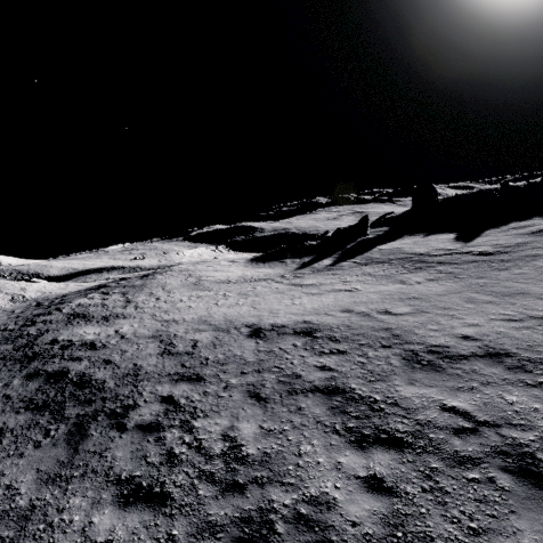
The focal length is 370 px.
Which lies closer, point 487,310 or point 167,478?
point 167,478

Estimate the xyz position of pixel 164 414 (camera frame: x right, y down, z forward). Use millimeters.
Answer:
(-2472, 3383, 8955)

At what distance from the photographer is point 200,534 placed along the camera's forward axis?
5588mm

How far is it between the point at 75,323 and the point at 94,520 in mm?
14110

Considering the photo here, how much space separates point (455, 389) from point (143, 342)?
36.3 ft

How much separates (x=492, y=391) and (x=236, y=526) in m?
5.46

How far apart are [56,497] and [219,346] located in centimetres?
629

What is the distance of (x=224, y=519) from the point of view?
18.8 ft

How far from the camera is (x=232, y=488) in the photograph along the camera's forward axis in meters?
6.28

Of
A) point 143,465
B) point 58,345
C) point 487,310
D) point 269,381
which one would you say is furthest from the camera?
point 58,345

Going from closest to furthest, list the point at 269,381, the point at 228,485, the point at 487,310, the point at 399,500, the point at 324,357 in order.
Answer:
1. the point at 399,500
2. the point at 228,485
3. the point at 269,381
4. the point at 324,357
5. the point at 487,310

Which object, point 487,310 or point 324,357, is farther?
point 487,310

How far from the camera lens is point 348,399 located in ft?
26.4

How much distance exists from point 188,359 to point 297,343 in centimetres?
349

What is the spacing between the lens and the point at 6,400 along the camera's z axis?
1126cm

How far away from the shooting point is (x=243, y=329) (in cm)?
1414

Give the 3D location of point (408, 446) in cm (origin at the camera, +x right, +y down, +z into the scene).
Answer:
(242, 306, 629)

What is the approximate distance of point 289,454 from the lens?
22.2 feet

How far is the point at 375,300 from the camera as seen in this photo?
50.2 feet

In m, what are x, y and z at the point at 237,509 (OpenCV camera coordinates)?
(-0.49, 3.70, 5.85)

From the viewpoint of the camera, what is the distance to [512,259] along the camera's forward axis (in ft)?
59.0

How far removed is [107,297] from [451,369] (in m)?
21.0

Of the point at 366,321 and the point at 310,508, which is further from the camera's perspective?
the point at 366,321
